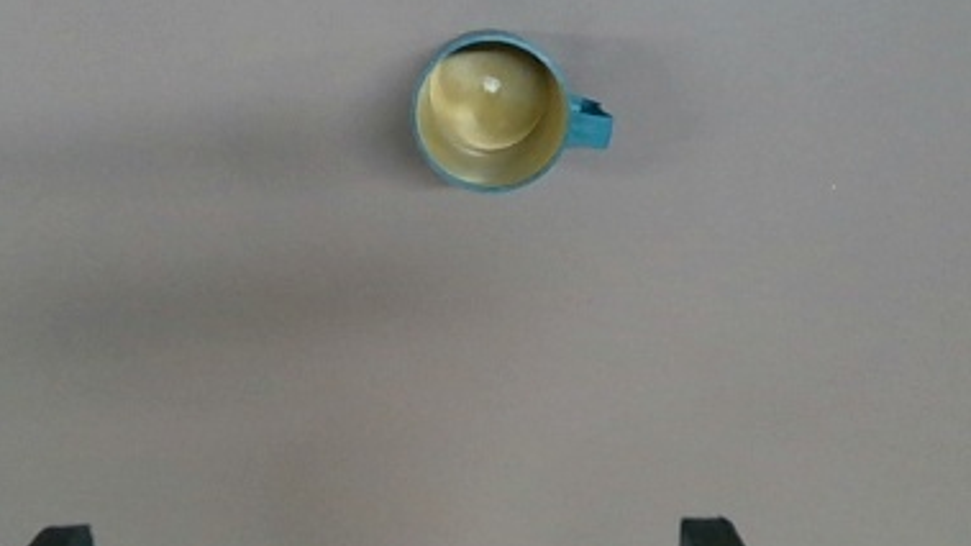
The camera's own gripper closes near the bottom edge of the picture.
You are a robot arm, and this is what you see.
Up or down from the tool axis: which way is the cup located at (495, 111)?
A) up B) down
A
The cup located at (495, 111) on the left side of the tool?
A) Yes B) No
B
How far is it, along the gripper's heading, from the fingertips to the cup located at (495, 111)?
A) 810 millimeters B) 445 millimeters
B
